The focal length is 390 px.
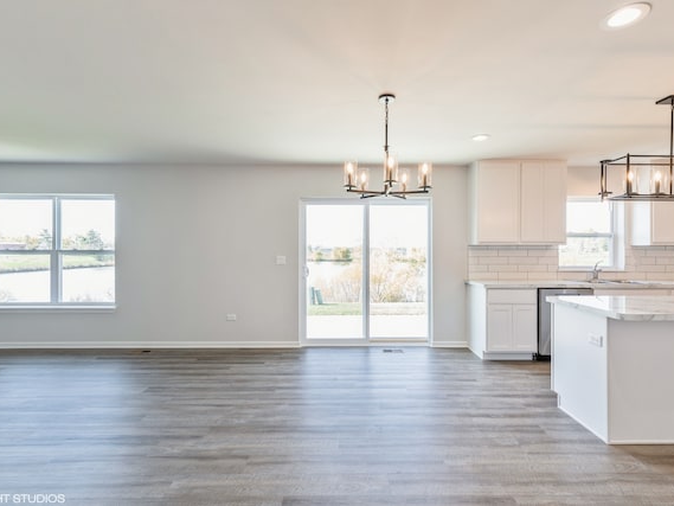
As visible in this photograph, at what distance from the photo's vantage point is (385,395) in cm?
352

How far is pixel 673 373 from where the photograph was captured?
2539mm

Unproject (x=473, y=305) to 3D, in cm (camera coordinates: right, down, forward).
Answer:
(176, 67, 504)

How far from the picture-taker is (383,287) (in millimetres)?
5342

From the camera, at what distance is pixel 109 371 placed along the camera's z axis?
4260 mm

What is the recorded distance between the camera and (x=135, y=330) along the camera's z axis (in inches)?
208

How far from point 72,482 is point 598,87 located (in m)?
4.10

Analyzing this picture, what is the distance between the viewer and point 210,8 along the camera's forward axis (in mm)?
1867

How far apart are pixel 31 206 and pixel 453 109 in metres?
5.53

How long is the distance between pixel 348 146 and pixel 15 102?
284 cm

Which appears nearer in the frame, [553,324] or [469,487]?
[469,487]

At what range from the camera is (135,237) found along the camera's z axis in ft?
17.3

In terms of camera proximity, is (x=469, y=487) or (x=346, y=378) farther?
(x=346, y=378)

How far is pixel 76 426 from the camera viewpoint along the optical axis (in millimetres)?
2956

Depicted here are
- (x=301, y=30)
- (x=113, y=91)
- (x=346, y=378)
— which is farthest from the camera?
(x=346, y=378)

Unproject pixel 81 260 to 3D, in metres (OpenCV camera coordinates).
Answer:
(-3.43, 0.09, 5.41)

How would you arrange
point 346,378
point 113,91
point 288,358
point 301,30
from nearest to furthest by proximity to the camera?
point 301,30, point 113,91, point 346,378, point 288,358

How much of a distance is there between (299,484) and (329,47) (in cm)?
243

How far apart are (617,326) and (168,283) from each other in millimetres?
4910

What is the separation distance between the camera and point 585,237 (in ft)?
17.1

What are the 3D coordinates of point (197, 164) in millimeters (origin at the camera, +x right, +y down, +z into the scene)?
(-1823, -1164, 5222)

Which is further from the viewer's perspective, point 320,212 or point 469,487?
point 320,212

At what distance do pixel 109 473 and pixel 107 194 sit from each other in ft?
13.0
